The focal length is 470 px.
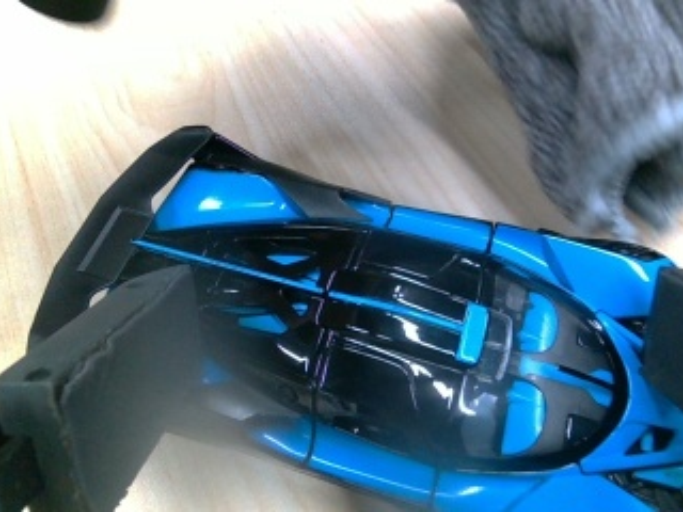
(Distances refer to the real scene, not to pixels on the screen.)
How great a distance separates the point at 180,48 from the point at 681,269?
187 mm

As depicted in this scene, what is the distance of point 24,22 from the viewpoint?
21.0cm

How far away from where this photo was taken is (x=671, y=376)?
0.073 meters

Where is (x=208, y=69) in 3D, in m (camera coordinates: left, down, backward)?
(0.050, -0.071, -0.181)

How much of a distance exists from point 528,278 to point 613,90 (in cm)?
4.6

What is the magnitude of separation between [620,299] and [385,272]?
0.168ft

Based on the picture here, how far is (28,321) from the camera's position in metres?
0.139

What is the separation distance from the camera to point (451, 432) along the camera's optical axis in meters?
0.085

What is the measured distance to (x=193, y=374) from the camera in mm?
84

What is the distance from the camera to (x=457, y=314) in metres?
0.088

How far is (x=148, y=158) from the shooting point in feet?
0.382

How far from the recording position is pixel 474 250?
0.333 ft

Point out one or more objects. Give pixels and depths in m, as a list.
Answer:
- car (387,353): 0.087 m
- cloth (652,94): 0.095 m

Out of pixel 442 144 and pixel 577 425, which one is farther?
pixel 442 144

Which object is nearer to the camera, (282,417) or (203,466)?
(282,417)

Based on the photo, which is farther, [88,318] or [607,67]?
[607,67]

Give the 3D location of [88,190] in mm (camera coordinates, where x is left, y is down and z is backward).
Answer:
(83, -21, -159)

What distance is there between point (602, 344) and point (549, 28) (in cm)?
7.3
